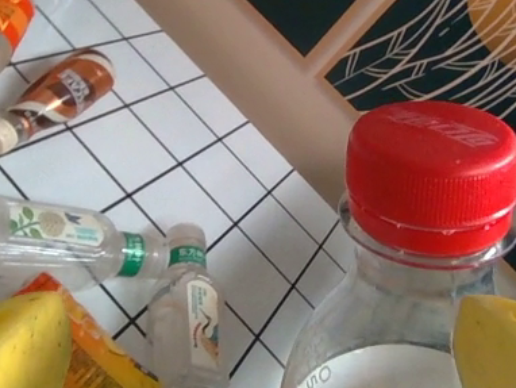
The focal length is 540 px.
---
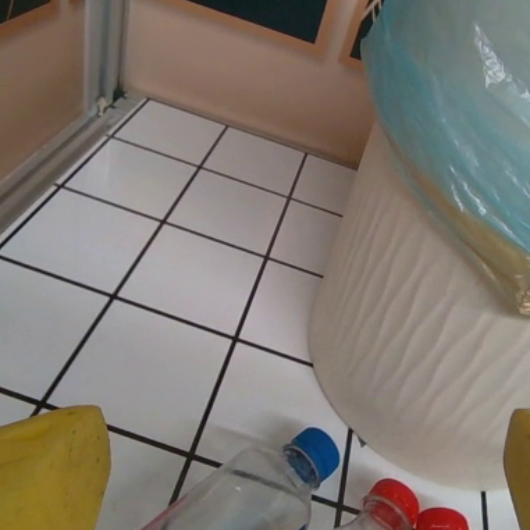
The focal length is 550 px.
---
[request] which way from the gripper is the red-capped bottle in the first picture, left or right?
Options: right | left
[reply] right
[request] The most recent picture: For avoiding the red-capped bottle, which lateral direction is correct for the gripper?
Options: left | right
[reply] left
